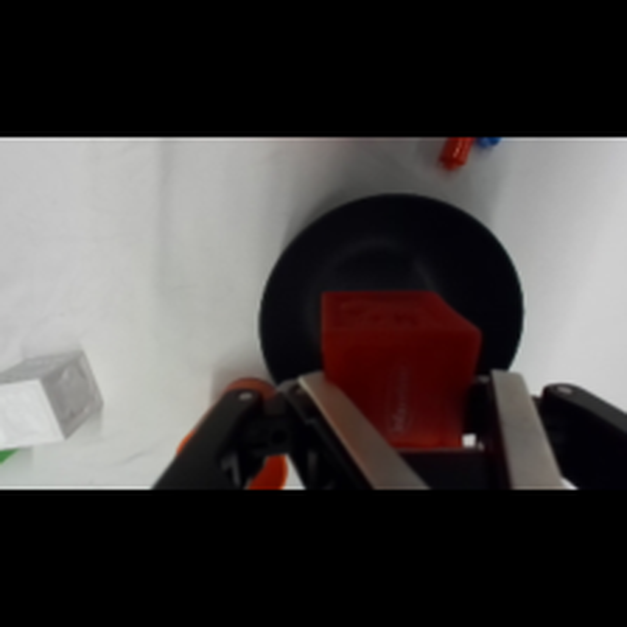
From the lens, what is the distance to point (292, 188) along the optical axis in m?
0.260

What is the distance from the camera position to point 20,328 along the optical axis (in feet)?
0.958

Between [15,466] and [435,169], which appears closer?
[435,169]

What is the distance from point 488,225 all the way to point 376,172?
0.323ft

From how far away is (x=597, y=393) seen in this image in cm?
30.8

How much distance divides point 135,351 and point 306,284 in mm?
164

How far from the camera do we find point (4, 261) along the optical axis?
0.276 m

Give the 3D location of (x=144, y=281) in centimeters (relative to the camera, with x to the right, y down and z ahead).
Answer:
(-14.1, -3.0, 28.0)

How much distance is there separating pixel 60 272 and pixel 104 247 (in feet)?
0.149

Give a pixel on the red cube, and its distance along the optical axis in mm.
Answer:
(396, 368), 115 mm

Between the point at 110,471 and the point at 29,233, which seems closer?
the point at 29,233

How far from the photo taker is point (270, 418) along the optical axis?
0.350 ft

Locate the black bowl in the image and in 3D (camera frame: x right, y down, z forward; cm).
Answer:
[286, 300], at (-2.1, -1.3, 25.2)

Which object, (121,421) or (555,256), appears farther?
(121,421)

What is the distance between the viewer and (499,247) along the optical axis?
21.5cm

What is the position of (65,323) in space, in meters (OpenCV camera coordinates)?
(-0.214, 0.005, 0.291)

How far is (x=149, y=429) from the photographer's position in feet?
1.050

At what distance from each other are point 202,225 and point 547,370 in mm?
321

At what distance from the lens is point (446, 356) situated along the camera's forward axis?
114 mm
